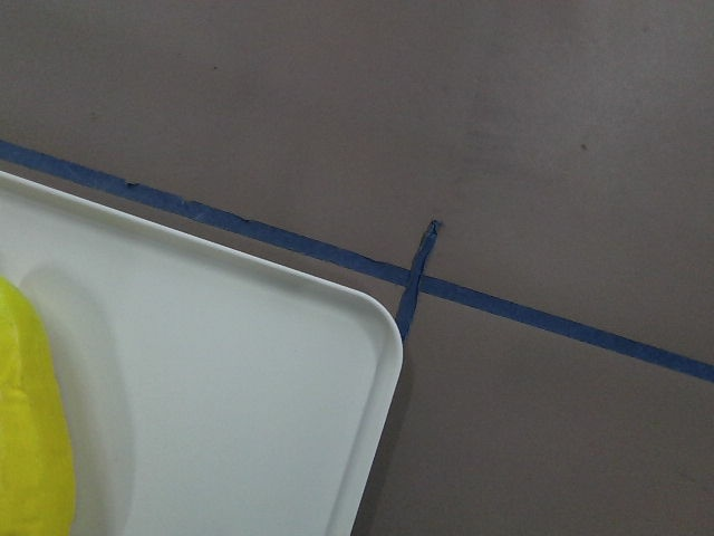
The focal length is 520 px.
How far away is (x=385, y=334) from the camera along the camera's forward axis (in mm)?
283

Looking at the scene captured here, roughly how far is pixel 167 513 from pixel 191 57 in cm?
24.5

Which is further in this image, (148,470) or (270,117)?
(270,117)

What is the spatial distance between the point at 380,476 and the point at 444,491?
0.037m

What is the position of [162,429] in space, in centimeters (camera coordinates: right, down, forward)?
(-10.1, 8.2, 26.8)

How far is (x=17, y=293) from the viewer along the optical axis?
0.818ft

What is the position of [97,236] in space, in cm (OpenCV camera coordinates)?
(-13.7, -1.8, 27.4)

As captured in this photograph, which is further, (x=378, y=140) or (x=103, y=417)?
(x=378, y=140)

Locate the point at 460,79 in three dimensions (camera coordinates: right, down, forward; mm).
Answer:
(62, -115, 311)

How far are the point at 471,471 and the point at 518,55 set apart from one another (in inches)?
9.76

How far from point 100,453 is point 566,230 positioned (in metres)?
0.285

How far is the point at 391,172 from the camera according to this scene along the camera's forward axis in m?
0.300

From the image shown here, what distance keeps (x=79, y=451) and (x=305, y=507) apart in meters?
0.118

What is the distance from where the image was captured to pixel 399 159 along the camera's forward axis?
0.302m

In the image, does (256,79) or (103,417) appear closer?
(103,417)

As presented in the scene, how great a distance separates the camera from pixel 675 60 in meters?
0.331

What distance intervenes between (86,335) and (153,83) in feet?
0.464

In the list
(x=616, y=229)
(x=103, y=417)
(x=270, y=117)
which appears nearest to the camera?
(x=103, y=417)

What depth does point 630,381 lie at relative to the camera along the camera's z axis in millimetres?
306

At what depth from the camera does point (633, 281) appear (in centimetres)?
31.3

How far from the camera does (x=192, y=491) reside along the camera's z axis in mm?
267

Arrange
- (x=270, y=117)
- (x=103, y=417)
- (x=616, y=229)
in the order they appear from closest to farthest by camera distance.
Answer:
1. (x=103, y=417)
2. (x=270, y=117)
3. (x=616, y=229)

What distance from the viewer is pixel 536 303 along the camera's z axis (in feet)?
0.996
